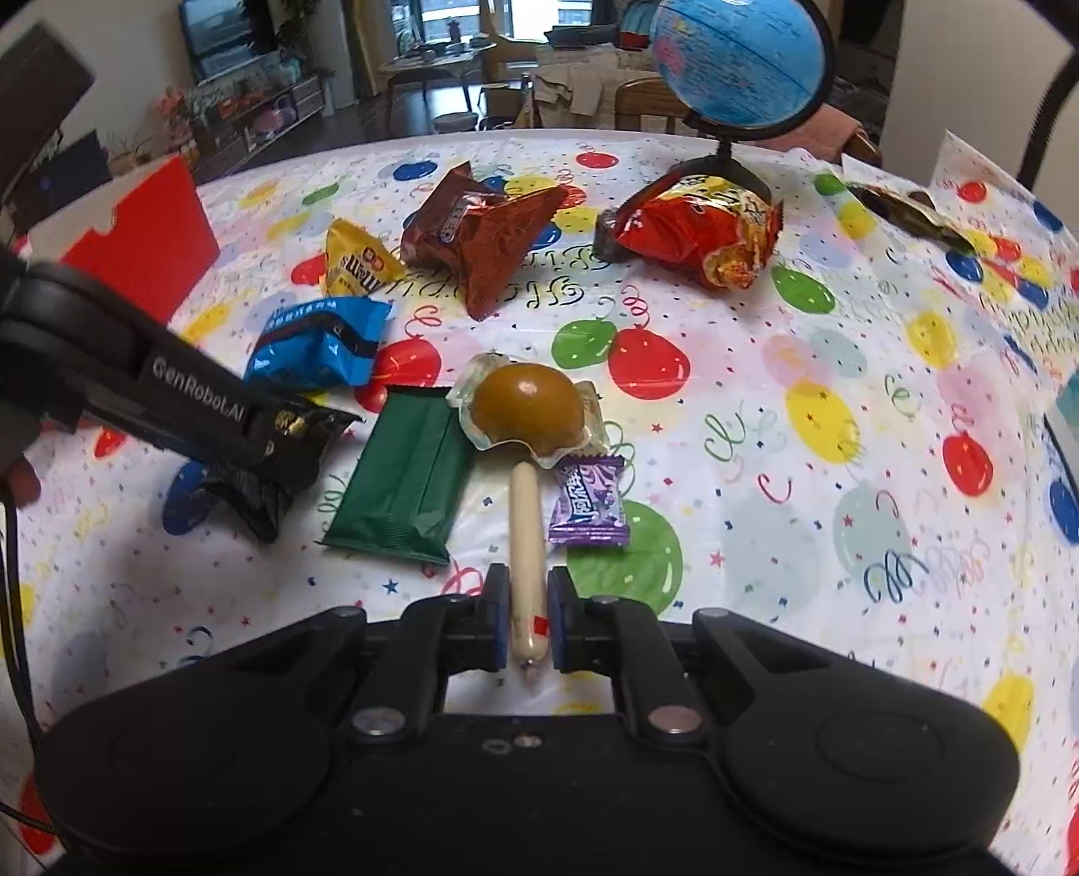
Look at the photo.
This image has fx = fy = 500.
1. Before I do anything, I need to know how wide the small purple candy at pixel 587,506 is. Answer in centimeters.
2.5 centimeters.
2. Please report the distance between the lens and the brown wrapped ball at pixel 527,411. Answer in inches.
7.6 inches.
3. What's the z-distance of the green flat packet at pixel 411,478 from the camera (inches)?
7.6 inches.
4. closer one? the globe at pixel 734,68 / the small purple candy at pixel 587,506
The small purple candy.
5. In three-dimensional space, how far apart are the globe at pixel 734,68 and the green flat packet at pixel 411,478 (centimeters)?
33.4 centimeters.
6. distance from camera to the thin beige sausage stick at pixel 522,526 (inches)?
6.7 inches.
